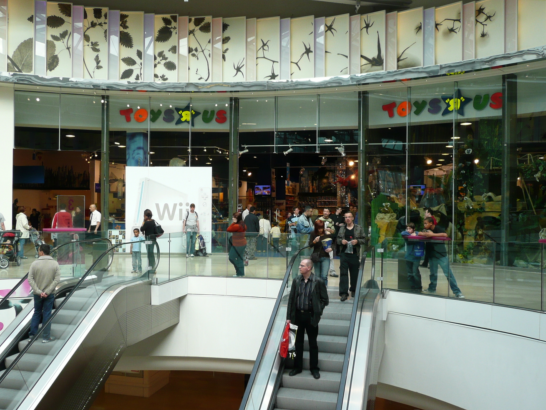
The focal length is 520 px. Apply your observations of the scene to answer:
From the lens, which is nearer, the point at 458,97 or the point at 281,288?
the point at 281,288

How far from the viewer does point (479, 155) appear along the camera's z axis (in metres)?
14.4

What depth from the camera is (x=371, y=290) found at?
9.01 meters

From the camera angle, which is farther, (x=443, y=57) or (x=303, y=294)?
(x=443, y=57)

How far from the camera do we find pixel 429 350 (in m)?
9.74

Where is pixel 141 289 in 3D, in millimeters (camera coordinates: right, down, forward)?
(-2645, 1694, 10358)

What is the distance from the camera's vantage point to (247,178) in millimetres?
17273

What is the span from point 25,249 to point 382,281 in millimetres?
7619

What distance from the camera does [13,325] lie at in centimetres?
850

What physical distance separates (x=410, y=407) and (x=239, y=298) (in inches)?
355

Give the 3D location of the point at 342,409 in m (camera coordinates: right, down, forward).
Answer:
(0.86, 2.53, 6.49)

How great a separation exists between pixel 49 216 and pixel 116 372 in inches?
317

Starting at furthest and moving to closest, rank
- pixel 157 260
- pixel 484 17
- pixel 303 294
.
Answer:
pixel 484 17
pixel 157 260
pixel 303 294

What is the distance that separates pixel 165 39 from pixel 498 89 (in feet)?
32.6

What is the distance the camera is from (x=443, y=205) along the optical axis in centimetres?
1500

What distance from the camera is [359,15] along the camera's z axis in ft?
51.1

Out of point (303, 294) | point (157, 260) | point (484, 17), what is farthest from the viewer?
point (484, 17)

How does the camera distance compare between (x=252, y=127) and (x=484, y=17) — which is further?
(x=252, y=127)

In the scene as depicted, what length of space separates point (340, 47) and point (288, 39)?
5.35 ft

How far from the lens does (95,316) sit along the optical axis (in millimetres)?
8800

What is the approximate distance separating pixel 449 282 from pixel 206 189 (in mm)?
8293

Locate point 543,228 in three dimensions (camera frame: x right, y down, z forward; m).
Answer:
(6.75, 0.58, 13.19)

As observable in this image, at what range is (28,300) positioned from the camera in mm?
8840
